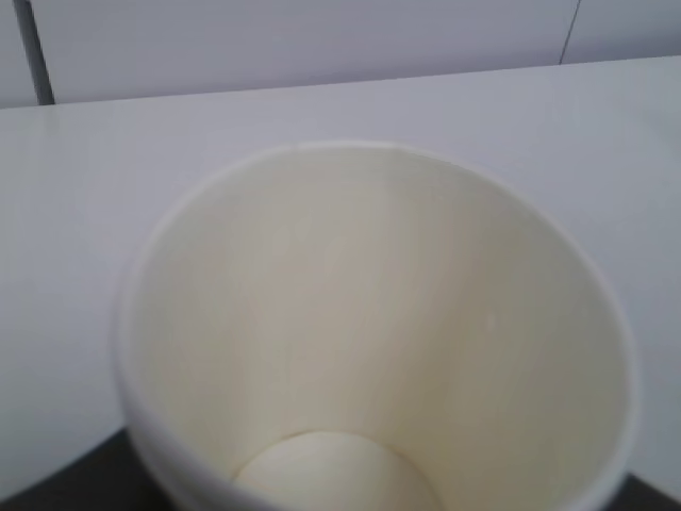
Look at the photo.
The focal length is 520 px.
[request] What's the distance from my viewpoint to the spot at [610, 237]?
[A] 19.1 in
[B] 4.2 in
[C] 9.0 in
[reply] C
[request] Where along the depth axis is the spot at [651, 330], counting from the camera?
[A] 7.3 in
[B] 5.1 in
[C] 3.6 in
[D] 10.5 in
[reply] A
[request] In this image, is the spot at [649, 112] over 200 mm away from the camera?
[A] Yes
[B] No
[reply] A
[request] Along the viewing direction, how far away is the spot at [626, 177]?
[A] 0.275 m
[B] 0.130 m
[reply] A
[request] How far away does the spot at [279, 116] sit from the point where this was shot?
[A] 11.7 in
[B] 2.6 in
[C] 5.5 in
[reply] A
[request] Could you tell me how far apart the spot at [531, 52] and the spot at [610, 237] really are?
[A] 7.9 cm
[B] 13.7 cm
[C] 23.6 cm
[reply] C
